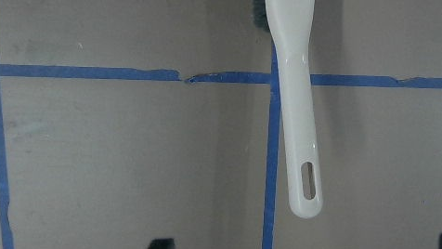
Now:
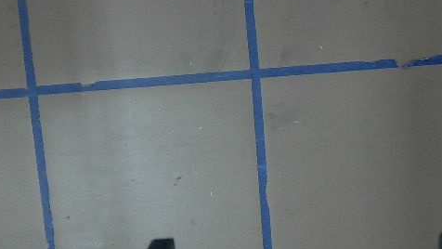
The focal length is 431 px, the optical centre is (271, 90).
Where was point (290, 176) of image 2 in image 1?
[38, 199]
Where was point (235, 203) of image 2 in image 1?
out of view
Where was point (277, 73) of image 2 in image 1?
[21, 72]
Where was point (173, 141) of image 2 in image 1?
out of view
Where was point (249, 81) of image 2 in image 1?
out of view
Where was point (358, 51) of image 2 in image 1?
[130, 56]
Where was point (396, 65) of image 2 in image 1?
[178, 78]
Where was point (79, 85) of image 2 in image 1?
out of view
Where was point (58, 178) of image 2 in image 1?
out of view
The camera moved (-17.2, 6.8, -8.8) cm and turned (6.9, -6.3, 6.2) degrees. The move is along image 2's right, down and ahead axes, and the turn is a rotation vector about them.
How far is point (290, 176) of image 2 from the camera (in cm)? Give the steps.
Match in image 1: (38, 199)
Lens distortion: small
With the camera's turn undone = (38, 199) rotated by (-6.9, 6.3, -6.2) degrees = (103, 271)
Parallax in x = 103 - 290 = -187 px
Pixels from centre = 103 - 271 = -168 px
Depth = (focal length * move right - pixels from centre * move ahead) / parallax = (431 * (-17.2) - (-168) * (-8.8)) / (-187) = (-7413.2 - 1478.4) / (-187) = -8891.6 / (-187) = 47.5 cm
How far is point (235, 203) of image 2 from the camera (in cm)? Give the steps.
Match in image 1: out of view, so can't triangulate
Estimated depth: about 48.0 cm
